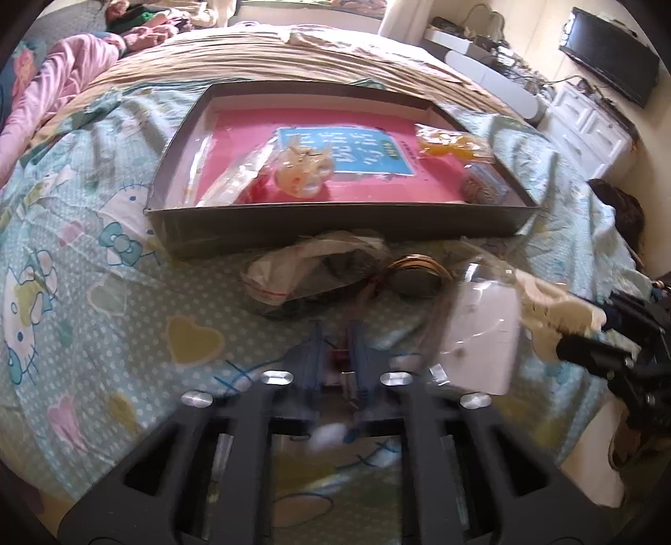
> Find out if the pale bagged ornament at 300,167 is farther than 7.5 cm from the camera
Yes
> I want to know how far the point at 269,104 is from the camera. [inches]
Approx. 10.1 in
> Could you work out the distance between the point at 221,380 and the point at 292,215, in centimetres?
Approx. 8.5 cm
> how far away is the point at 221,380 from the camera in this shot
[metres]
Approx. 0.100 m
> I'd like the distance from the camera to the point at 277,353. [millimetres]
Approx. 115 mm
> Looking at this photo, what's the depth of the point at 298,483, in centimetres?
Approx. 8.0 cm
